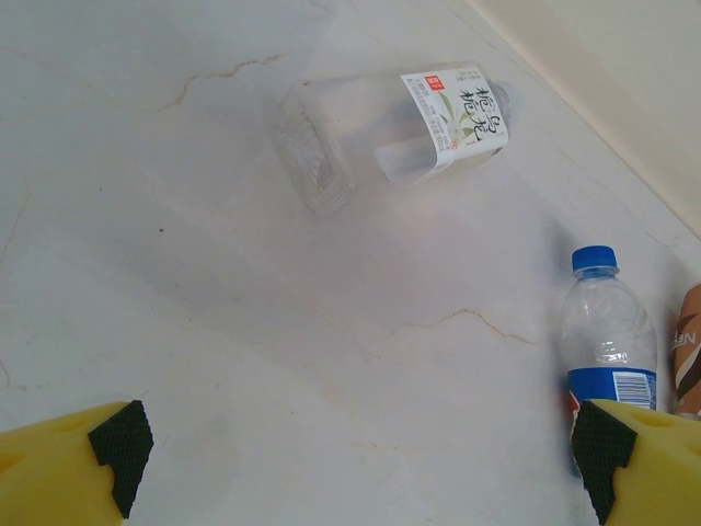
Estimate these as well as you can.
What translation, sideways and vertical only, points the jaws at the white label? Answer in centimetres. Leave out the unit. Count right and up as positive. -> [6.8, 3.8]
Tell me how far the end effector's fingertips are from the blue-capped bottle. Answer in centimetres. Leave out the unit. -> 25.9
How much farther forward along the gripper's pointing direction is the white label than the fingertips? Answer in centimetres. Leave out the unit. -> 21.9
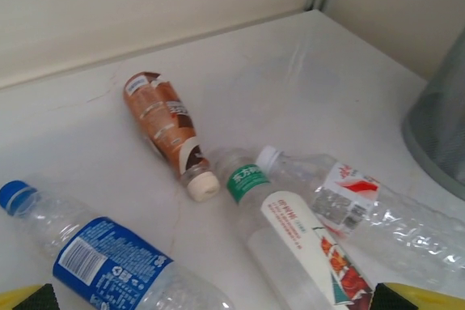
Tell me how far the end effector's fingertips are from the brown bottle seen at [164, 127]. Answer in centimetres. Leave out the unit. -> 26.8
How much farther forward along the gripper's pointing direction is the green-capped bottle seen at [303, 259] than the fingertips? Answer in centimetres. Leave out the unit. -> 12.7
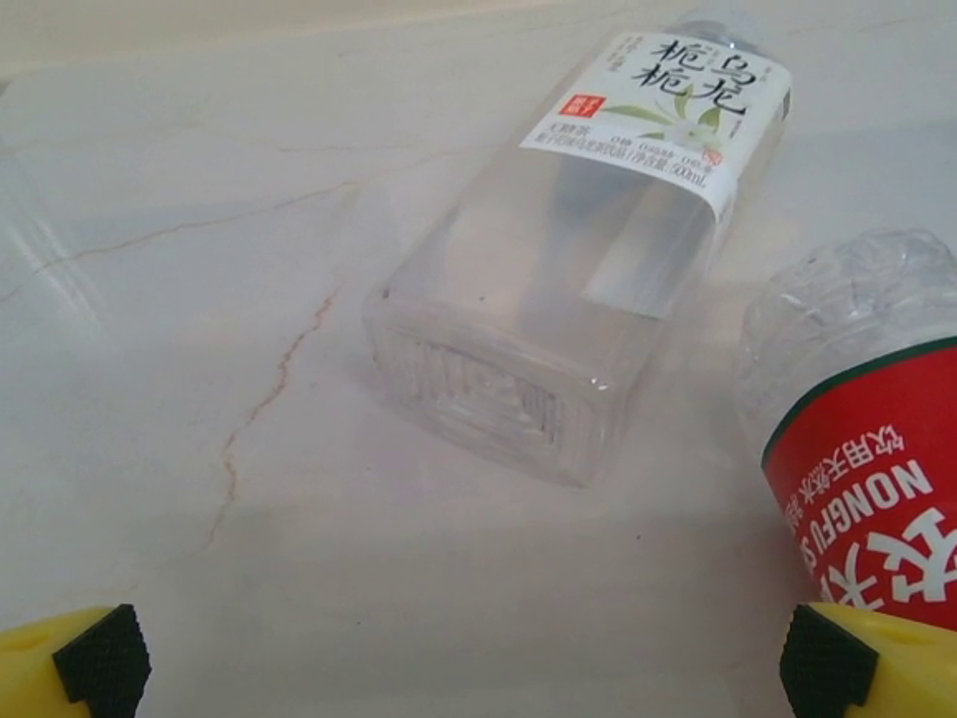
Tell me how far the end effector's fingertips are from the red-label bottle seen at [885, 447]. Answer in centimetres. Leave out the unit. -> 8.0
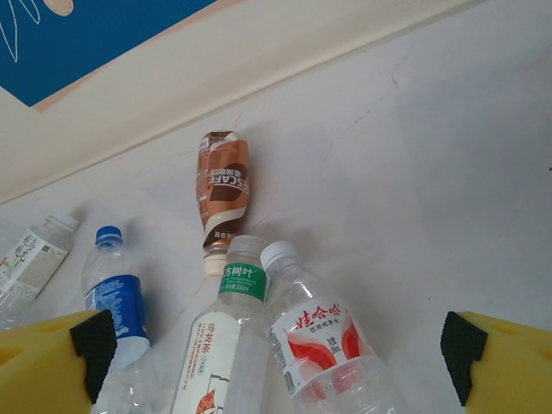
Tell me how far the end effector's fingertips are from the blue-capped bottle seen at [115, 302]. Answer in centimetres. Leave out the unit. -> 30.1
